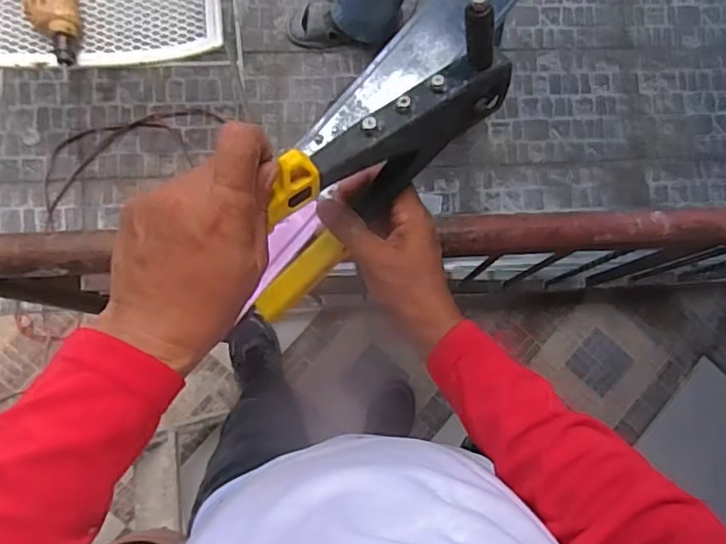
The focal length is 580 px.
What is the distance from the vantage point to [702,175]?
150.8 centimetres

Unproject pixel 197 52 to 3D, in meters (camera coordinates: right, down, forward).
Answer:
(-0.300, -0.408, 1.192)

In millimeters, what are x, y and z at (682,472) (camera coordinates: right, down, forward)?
(843, 531, 1402)

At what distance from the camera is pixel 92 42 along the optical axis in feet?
3.971

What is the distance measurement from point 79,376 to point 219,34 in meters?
1.018

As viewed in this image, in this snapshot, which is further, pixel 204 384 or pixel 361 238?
pixel 204 384

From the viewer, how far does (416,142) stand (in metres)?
0.390

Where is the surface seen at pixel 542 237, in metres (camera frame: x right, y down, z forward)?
(0.231, -0.043, 0.726)

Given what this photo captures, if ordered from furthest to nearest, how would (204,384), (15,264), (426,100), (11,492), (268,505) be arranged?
(204,384)
(15,264)
(426,100)
(268,505)
(11,492)

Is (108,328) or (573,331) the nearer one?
(108,328)

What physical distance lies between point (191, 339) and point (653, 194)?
1526 mm

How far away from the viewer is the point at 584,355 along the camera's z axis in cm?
150.1

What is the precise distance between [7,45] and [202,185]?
1119mm

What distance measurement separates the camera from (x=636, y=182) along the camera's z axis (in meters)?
1.510

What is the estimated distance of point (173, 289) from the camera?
32.9 centimetres

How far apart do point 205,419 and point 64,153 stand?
74.0 centimetres

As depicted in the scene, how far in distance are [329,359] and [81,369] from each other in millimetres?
1139

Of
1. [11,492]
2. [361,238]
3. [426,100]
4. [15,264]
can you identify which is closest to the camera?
[11,492]

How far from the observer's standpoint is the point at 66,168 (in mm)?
1558

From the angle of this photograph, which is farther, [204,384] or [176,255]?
[204,384]

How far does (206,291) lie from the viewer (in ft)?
1.088

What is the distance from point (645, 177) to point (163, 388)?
60.71 inches

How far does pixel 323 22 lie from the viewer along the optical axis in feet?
5.098
